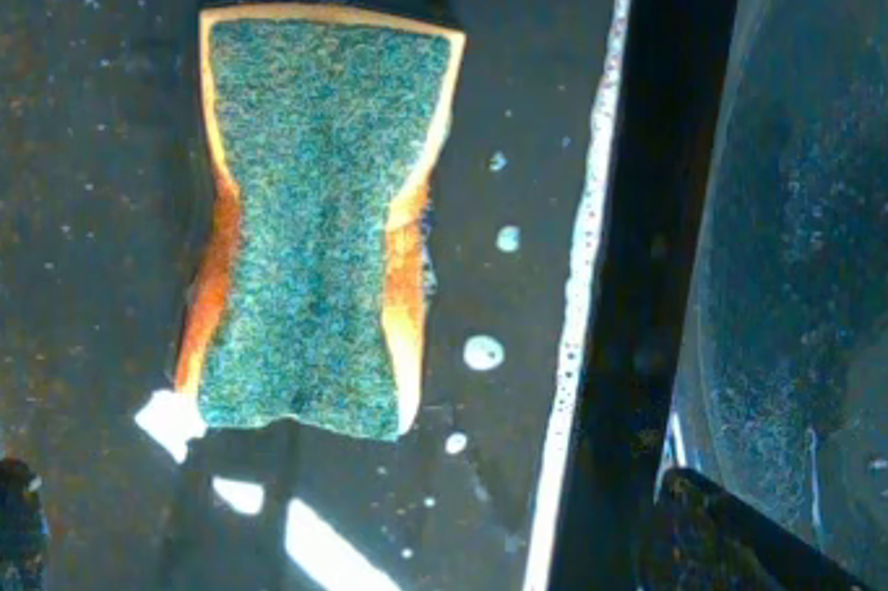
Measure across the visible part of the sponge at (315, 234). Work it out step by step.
Real size ≈ 8.6 cm
Endpoints: (300, 419), (334, 7)
Size in the image = sqrt((334 - 300)^2 + (419 - 7)^2) = 413 px
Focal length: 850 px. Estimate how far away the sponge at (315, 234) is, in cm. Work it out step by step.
Depth = focal length * real size / size in the image = 850 * 8.6 / 413 = 17.7 cm
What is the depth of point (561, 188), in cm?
20.2
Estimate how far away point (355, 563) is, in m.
0.217
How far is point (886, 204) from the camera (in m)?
0.209
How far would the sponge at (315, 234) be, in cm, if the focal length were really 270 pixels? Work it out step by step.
Depth = focal length * real size / size in the image = 270 * 8.6 / 413 = 5.6 cm
